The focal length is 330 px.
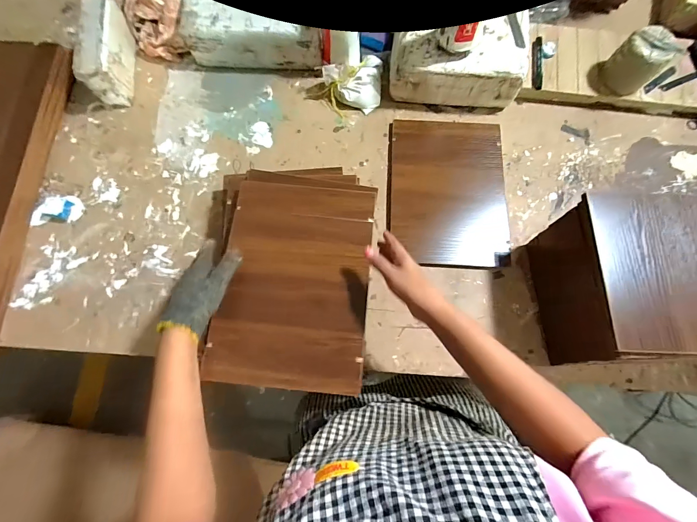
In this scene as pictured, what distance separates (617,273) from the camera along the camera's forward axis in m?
0.478

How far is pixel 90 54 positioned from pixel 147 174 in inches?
9.72

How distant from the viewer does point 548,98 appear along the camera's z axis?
757 mm

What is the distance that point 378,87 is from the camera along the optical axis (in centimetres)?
73.8

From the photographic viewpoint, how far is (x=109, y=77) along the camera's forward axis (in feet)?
2.185

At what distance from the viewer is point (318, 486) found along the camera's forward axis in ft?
0.903

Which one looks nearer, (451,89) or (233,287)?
(233,287)

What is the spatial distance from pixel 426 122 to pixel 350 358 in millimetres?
546

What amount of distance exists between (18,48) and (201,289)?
74.9cm

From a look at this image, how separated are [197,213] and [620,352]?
75.3 centimetres

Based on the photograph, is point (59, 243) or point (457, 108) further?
point (457, 108)

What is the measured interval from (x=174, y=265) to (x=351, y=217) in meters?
0.367

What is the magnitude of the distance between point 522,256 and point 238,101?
69.9 centimetres

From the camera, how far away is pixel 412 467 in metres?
0.285

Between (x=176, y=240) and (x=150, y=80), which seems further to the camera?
(x=150, y=80)

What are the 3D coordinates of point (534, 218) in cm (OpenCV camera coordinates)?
(39.9, -9.1, 70.1)

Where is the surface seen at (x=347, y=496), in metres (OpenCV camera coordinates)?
(-0.001, 0.186, 0.259)

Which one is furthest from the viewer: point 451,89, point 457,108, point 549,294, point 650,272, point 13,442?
point 13,442

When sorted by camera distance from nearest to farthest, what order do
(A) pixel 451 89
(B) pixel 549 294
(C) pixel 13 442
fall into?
(B) pixel 549 294, (A) pixel 451 89, (C) pixel 13 442

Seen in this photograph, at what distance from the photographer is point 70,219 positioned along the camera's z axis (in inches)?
26.01

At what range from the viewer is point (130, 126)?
0.729 m

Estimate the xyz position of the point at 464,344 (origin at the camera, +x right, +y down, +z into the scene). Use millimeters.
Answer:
(146, 105, 410)

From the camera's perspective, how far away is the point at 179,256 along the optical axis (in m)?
0.647
